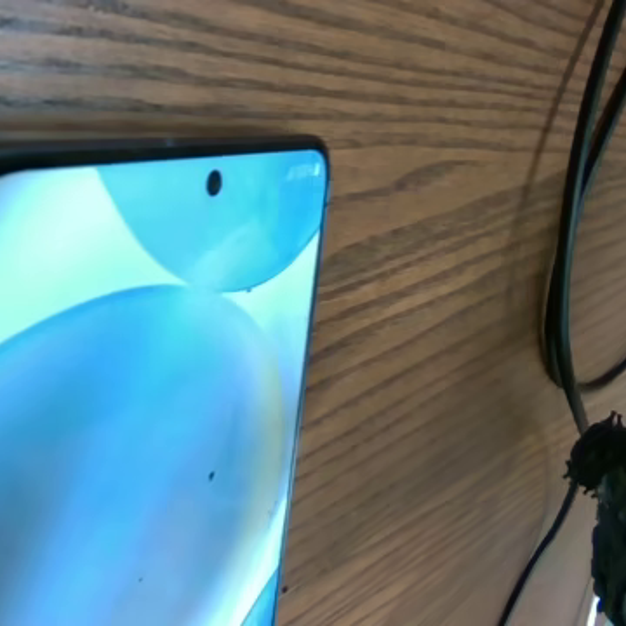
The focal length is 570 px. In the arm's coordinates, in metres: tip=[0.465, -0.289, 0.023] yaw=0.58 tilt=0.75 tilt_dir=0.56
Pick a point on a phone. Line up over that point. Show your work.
Phone: at (96, 277)
Spot straight below the gripper: (251, 447)
Error right in the picture ≈ -0.024 m
Error up in the picture ≈ 0.043 m
Picture right, in the arm's axes = (cos(yaw), sin(yaw)) = (cos(0.58), sin(0.58)) = (0.836, 0.548)
Picture up, in the arm's axes = (-sin(yaw), cos(yaw)) = (-0.548, 0.836)
Move = error right · picture right + error up · picture up = -0.024 · (0.836, 0.548) + 0.043 · (-0.548, 0.836) = (-0.044, 0.023) m
New position = tip + move = (0.465, -0.289) + (-0.044, 0.023) = (0.421, -0.266) m
Distance to move = √((-0.044)² + 0.023²) = 0.050 m
Already lined up (within 0.02 m)? 0.050 ≥ 0.02, so no
